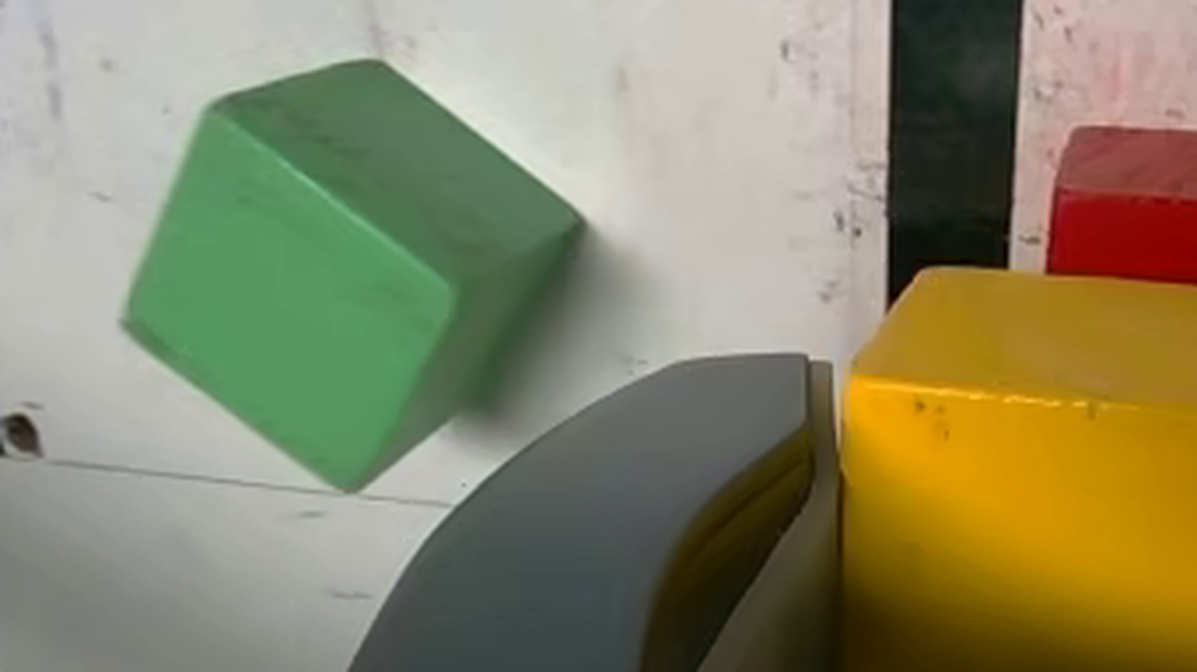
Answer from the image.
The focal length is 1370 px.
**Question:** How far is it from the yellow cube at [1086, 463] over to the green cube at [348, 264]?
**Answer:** about 11.2 centimeters

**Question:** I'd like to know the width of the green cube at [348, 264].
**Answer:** about 5.0 centimeters

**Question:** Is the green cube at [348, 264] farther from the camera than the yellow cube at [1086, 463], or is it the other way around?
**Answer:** the green cube

